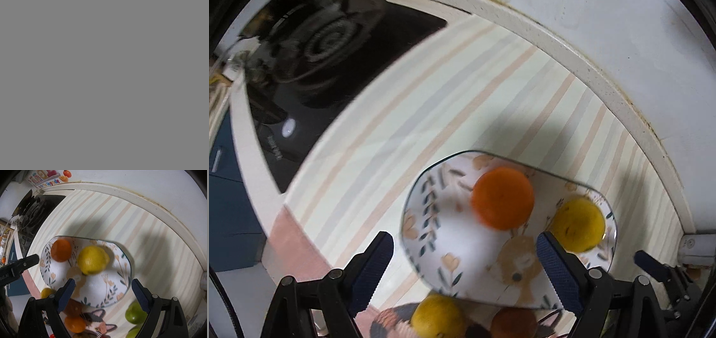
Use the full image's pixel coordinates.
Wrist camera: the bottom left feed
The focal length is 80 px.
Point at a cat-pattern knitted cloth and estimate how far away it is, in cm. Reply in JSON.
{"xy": [98, 322], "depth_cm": 17.9}
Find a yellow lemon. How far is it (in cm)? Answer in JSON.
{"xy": [92, 260], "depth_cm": 14.2}
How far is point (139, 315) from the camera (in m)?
0.123
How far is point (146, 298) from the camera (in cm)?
6.7
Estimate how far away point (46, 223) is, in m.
0.273
